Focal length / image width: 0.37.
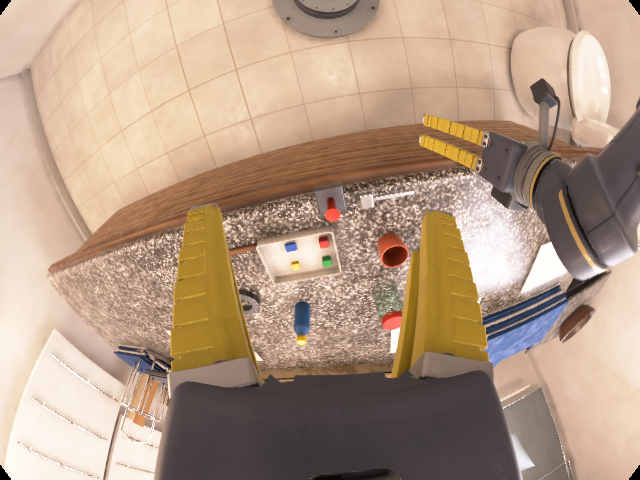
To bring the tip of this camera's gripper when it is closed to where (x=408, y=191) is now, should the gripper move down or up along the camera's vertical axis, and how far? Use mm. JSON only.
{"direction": "up", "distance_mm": 101}

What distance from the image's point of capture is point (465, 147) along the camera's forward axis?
2.271ft

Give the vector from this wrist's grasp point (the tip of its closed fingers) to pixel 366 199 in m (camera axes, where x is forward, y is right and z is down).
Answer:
(0.335, 0.095, -0.081)

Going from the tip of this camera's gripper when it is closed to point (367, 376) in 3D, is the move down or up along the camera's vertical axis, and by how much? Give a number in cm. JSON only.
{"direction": "down", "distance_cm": 4.0}

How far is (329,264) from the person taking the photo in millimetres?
568

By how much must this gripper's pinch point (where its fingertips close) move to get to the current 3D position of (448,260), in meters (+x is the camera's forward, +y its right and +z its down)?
(-0.053, 0.055, 0.013)

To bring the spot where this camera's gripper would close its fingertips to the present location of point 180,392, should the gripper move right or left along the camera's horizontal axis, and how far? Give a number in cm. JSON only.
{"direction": "left", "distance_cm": 3.6}

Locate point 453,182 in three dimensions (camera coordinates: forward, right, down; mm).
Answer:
(471, 307, -132)

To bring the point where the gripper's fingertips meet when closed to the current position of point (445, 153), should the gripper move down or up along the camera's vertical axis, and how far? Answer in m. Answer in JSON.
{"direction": "up", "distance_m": 0.104}

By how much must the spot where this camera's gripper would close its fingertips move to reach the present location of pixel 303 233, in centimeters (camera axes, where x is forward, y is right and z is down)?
(37.9, -3.9, -1.1)

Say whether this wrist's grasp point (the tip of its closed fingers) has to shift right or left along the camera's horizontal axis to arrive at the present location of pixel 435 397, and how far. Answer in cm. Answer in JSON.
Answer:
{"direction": "right", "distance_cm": 2.6}

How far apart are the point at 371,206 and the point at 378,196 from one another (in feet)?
0.087

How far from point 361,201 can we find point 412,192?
117 mm

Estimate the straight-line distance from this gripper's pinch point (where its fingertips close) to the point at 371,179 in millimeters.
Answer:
405

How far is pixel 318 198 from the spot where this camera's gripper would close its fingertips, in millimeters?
341

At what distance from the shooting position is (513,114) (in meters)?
1.047

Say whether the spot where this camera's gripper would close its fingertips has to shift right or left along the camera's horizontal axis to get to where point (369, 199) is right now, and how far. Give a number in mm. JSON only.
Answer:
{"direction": "right", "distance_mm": 102}

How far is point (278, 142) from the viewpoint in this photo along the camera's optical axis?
1.220 meters

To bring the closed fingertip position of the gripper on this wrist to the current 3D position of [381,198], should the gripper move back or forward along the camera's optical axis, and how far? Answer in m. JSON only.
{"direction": "forward", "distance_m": 0.341}
